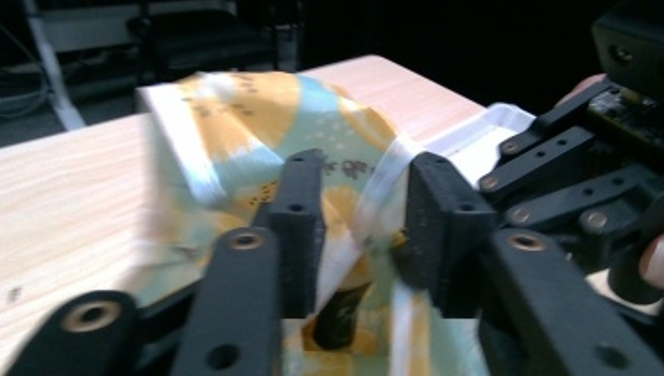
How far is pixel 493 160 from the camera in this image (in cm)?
55.7

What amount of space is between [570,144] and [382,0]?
4.438ft

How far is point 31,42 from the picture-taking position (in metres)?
1.533

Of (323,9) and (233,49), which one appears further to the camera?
(323,9)

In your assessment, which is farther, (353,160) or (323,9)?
(323,9)

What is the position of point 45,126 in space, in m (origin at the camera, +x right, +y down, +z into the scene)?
(-1.088, -0.235, 1.486)

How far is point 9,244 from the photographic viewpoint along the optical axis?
0.351 meters

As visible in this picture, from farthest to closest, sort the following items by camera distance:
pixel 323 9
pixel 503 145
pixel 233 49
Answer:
pixel 323 9 > pixel 233 49 > pixel 503 145

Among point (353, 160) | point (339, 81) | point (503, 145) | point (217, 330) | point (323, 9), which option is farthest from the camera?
point (323, 9)

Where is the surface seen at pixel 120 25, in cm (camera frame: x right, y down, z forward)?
(-83.0, -63.8, 152.7)

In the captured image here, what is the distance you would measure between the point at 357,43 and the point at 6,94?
145.5cm

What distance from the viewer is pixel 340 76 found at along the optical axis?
2.355 ft

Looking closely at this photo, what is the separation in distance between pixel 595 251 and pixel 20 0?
1.799 meters

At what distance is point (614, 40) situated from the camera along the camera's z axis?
0.146 meters

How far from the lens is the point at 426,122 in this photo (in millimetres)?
624

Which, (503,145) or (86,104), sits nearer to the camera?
(503,145)

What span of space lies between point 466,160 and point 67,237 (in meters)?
0.482

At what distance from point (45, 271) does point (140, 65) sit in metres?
1.164

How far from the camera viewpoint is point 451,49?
122.8 centimetres

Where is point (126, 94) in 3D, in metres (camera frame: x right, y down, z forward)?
(-0.917, -0.420, 1.738)

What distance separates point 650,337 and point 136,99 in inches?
76.06

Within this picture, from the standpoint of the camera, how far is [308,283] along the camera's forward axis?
85 millimetres

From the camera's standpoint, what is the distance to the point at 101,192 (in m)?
0.413
